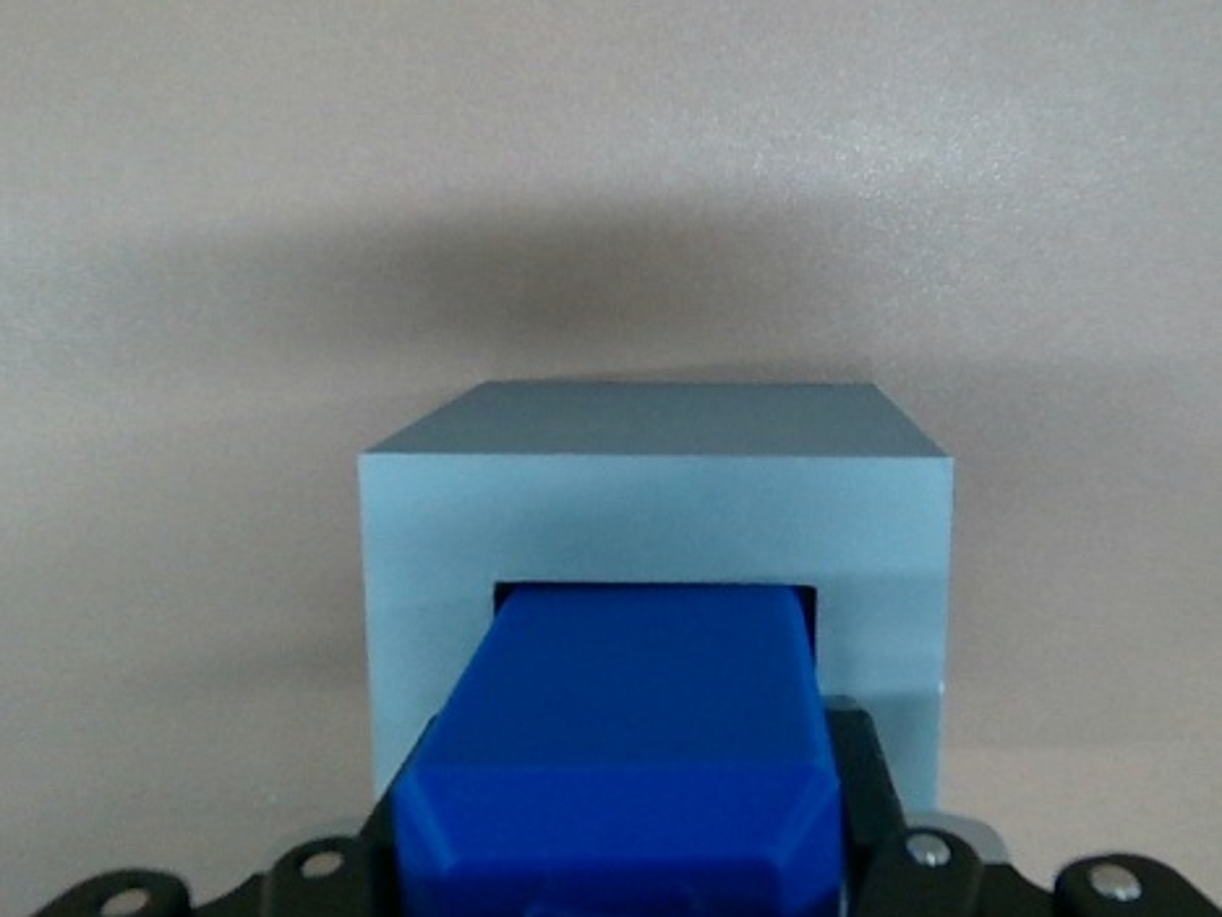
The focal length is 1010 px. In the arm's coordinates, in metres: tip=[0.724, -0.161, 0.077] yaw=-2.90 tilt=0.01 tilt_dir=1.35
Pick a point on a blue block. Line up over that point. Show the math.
Blue block: at (620, 842)
Going straight down, the gripper lands at: (684, 564)
Offset right in the picture ≈ 0.001 m
Offset up in the picture ≈ 0.015 m, ignoring height (the point only appears below the landing spot because of the viewpoint)
Picture right, in the arm's axes = (cos(yaw), sin(yaw)) = (cos(-2.90), sin(-2.90)) = (-0.971, -0.239)
Picture up, in the arm's axes = (-sin(yaw), cos(yaw)) = (0.239, -0.971)
Move = offset right × picture right + offset up × picture up = 0.001 × (-0.971, -0.239) + 0.015 × (0.239, -0.971) = (0.003, -0.015) m
Target = tip + move = (0.724, -0.161) + (0.003, -0.015) = (0.727, -0.176) m
Length of the move = √(0.003² + (-0.015)²) = 0.015 m
Lined up before moving (within 0.02 m)? 0.015 < 0.02, so yes
